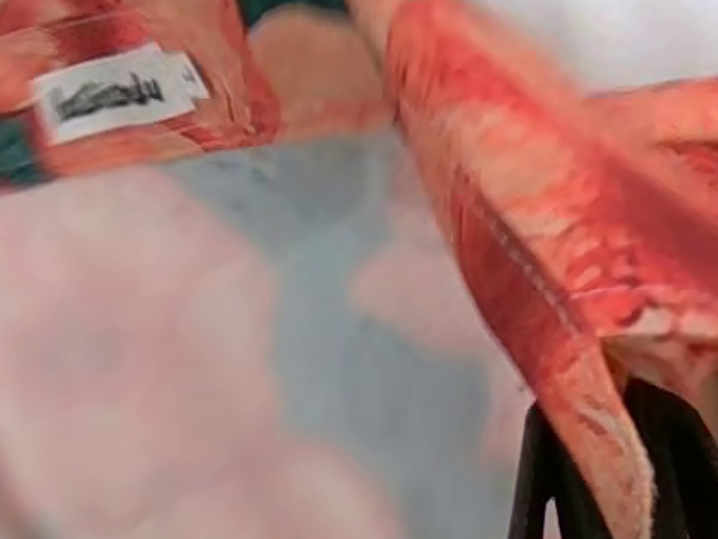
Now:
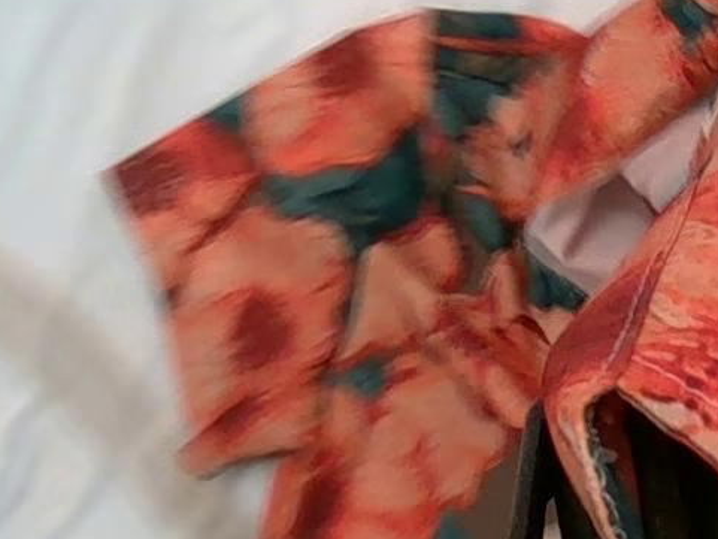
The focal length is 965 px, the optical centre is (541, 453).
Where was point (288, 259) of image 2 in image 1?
out of view
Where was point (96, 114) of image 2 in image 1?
out of view
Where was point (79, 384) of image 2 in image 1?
out of view
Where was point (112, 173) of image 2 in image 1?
out of view
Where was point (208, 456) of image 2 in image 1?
out of view
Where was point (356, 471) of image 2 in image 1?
out of view
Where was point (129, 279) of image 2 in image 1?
out of view
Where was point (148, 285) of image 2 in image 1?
out of view
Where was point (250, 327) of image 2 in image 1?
out of view
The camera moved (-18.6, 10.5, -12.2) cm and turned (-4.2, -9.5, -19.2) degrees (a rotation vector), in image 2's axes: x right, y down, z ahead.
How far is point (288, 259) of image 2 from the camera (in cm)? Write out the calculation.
In image 1: out of view, so can't triangulate
Depth by eye ≈ 42.6 cm
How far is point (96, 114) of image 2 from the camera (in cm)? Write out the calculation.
In image 1: out of view, so can't triangulate
Depth by eye ≈ 47.3 cm
